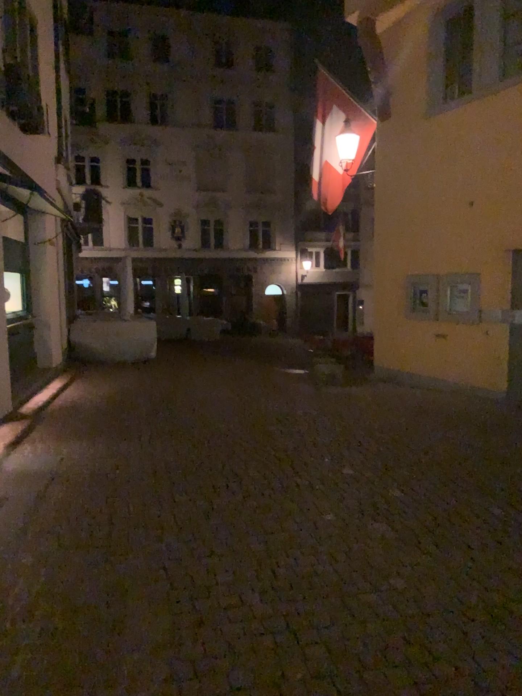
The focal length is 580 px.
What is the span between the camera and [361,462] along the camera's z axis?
4.96 metres

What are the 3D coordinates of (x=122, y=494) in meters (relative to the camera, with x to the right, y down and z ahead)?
(-0.98, 1.10, 4.12)

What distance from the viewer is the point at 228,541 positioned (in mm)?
3412

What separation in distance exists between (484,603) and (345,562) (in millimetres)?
725

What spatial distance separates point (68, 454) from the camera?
499 cm

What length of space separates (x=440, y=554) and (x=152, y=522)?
1749mm

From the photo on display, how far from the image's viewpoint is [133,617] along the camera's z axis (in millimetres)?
2621

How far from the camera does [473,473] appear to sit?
15.4ft

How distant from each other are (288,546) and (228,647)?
3.23ft

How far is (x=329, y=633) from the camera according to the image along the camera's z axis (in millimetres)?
2508

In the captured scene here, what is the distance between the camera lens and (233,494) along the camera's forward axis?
4.18 m

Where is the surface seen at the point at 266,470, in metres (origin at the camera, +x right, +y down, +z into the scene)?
(0.05, 1.06, 4.73)

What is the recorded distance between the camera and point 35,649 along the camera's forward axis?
7.76ft

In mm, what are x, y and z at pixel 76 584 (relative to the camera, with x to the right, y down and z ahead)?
(-913, 1213, 2873)

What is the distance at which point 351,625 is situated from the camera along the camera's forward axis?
257 centimetres
